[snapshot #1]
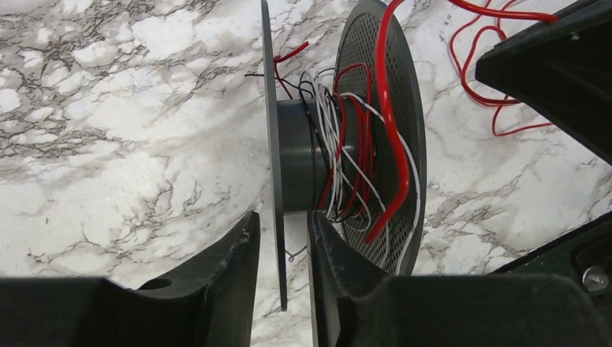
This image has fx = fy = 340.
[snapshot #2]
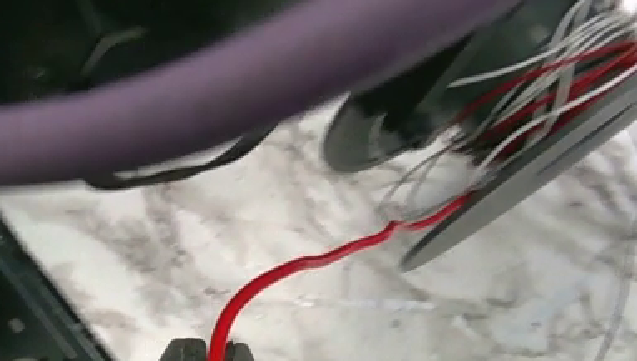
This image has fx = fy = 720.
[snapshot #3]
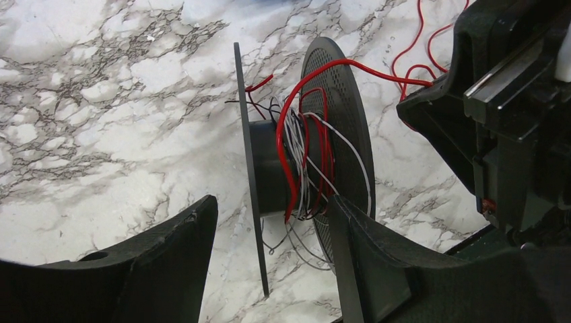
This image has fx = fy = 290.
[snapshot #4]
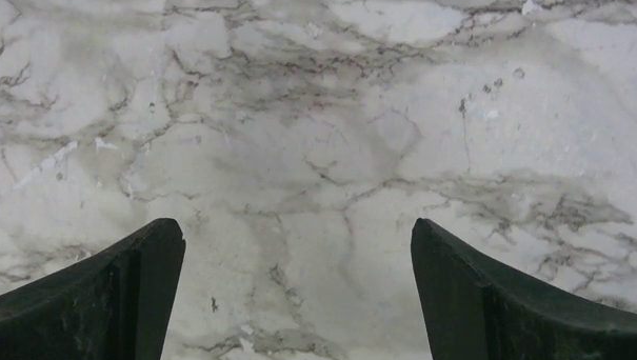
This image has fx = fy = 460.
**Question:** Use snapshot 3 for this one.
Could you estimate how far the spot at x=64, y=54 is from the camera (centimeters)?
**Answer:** 32.6

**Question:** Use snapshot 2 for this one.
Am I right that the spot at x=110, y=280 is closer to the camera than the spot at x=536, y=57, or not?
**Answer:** no

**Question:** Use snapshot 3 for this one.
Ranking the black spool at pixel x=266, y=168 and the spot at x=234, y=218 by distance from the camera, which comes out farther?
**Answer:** spot at x=234, y=218

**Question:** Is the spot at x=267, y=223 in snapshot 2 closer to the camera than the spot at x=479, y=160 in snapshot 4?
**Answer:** no

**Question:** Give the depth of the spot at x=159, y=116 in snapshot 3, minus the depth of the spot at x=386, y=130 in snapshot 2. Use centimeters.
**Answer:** 10.9

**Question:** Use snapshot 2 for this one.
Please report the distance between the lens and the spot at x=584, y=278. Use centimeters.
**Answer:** 46.1

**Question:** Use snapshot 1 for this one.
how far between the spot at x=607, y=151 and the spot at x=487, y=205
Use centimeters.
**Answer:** 25.1

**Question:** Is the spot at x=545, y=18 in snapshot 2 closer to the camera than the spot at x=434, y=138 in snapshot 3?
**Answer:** no

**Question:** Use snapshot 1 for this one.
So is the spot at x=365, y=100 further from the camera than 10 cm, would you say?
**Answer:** yes

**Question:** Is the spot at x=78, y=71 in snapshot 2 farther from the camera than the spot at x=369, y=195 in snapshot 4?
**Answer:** no

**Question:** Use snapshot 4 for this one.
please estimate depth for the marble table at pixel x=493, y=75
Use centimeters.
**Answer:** 25.9

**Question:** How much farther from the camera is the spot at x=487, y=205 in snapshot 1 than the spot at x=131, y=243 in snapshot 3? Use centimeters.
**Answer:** 28.0

